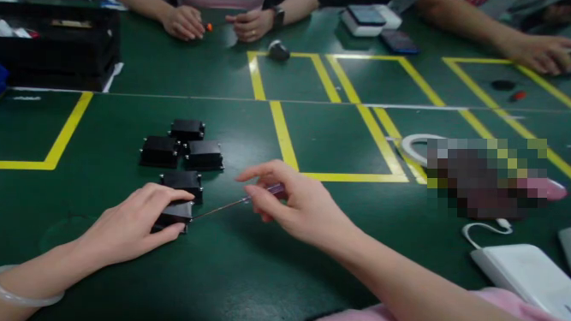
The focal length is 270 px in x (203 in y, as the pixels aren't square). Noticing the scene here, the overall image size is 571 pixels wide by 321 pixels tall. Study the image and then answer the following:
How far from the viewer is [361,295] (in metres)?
0.30

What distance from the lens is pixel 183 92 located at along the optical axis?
57.8cm

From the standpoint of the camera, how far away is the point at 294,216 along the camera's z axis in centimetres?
25.0

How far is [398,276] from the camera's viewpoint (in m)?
0.24

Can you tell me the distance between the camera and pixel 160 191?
27.2 cm

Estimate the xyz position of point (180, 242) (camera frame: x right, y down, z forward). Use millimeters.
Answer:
(-117, 123, 283)

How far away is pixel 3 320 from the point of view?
0.14 metres

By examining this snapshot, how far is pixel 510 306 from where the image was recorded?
0.30 metres

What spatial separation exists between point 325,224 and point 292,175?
65 mm

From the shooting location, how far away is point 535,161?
1.924 ft

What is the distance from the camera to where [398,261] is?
245mm

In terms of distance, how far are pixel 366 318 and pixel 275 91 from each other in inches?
22.02

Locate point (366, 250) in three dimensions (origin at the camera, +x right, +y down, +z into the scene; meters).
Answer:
(0.069, 0.101, 0.244)

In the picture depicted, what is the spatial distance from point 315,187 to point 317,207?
25mm

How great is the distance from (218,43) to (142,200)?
0.70 m

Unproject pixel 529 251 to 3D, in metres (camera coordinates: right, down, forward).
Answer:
(0.270, 0.146, 0.382)
